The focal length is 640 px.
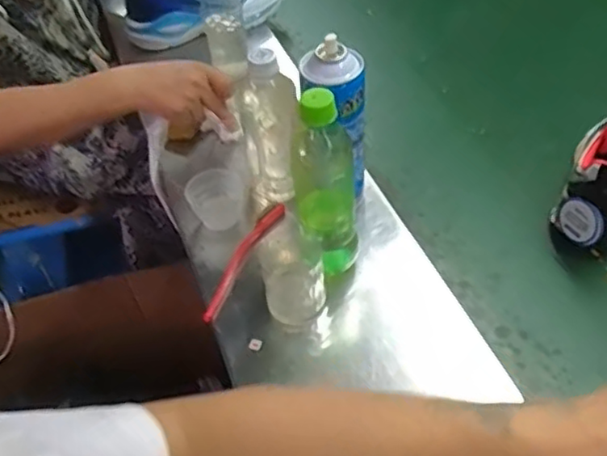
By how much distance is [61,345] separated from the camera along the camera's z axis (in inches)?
41.42

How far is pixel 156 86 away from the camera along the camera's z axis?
0.786 metres

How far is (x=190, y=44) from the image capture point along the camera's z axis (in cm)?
102.1

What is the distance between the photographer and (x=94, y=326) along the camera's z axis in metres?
1.057

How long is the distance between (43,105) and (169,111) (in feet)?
0.493

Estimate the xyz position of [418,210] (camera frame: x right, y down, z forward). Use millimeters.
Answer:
(139, -21, 776)

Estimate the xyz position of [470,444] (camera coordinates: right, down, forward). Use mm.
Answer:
(95, 123, 364)

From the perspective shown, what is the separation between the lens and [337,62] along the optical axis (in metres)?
0.616

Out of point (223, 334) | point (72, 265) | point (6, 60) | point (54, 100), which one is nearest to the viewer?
point (223, 334)

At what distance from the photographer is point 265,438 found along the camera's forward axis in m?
0.360

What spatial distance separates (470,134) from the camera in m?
0.854

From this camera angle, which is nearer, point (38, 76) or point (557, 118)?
point (557, 118)

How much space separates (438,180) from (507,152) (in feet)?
0.328

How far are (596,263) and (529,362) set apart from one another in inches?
5.92

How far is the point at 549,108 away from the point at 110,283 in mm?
700

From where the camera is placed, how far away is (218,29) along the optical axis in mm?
879

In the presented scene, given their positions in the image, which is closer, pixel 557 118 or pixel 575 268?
pixel 575 268

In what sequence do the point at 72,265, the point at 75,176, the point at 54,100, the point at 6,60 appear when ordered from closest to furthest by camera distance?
the point at 54,100
the point at 6,60
the point at 75,176
the point at 72,265

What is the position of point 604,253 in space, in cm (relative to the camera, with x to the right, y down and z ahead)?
(32.5, 2.8, 69.3)

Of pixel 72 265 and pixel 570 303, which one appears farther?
pixel 72 265

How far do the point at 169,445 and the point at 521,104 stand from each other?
0.697m

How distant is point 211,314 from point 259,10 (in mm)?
560

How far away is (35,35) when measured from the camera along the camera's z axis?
0.922 metres
